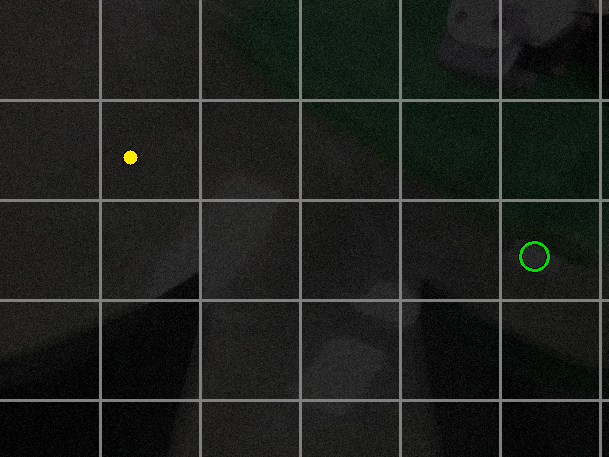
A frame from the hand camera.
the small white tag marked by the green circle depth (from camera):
12.2 in
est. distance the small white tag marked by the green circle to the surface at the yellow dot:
11.3 in
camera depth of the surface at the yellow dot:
12.5 in
